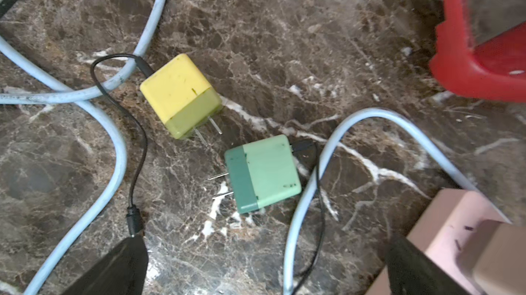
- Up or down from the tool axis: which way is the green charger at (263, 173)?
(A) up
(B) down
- (B) down
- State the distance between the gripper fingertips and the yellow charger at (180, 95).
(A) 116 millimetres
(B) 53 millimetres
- (A) 116 millimetres
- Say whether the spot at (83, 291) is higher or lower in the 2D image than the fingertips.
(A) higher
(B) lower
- (B) lower
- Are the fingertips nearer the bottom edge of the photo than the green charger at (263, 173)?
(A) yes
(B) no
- (A) yes
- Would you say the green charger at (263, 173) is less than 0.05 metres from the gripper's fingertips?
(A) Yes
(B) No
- (B) No
